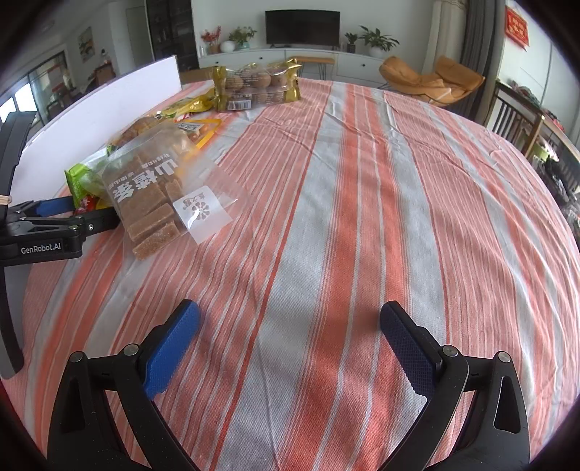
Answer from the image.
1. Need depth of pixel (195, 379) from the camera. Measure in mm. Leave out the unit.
91
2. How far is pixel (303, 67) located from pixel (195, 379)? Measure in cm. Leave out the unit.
278.7
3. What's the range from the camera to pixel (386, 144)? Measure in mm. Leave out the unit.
219
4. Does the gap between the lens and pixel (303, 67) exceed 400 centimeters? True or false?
False.
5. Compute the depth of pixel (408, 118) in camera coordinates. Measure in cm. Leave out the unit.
28.1
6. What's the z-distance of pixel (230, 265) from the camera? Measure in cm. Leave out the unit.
13.2
